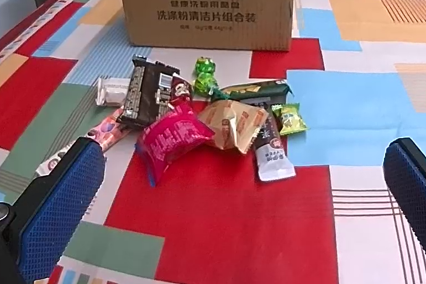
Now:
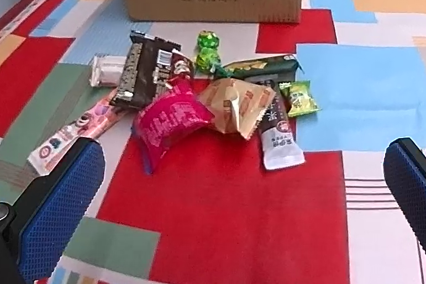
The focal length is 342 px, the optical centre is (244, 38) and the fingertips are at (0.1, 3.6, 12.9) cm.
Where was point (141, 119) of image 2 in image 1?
[146, 135]
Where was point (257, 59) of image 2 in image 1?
[251, 83]
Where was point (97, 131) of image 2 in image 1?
[103, 147]
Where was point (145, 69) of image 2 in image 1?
[147, 91]
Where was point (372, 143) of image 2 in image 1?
[357, 159]
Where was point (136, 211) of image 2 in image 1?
[142, 218]
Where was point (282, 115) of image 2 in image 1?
[274, 133]
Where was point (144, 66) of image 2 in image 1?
[147, 87]
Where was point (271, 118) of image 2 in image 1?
[265, 136]
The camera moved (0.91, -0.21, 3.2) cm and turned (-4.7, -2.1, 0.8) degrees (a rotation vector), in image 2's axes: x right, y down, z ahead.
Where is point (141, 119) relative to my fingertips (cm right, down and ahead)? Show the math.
In image 1: (146, 135)
Lens distortion: small
With the camera's turn undone = (146, 135) rotated by (4.7, 2.1, -0.8) degrees = (162, 106)
Disparity in x = 162 - 141 = 21 px
Pixels from centre = 162 - 244 = -82 px
Depth = (focal length * move right - pixels from centre * move ahead) / disparity = (342 * 0.91 - (-82) * 3.2) / 21 = (311.22 - (-262.4)) / 21 = 573.62 / 21 = 27.3 cm
Right of the camera ~ -8.6 cm
Down from the camera ~ 6.8 cm
Offset = (right, down, depth) - fingertips = (-8.6, 6.8, 27.3) - (0.1, 3.6, 12.9) = (-8.7, 3.2, 14.4) cm
Is that point where the fingertips would close? no
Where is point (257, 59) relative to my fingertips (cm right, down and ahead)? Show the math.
In image 1: (251, 83)
Lens distortion: small
With the camera's turn undone = (251, 83) rotated by (4.7, 2.1, -0.8) degrees = (264, 55)
Disparity in x = 264 - 257 = 7 px, too small to triangulate
Depth ~ 35.4 cm
Right of the camera = (x - centre x) * depth / focal length = (257 - 244) * 35.4 / 342 = 1.3 cm
Down from the camera = (y - centre y) * depth / focal length = (59 - 38) * 35.4 / 342 = 2.2 cm
Offset = (right, down, depth) - fingertips = (1.3, 2.2, 35.4) - (0.1, 3.6, 12.9) = (1.2, -1.4, 22.5) cm
Is that point where the fingertips would close? no
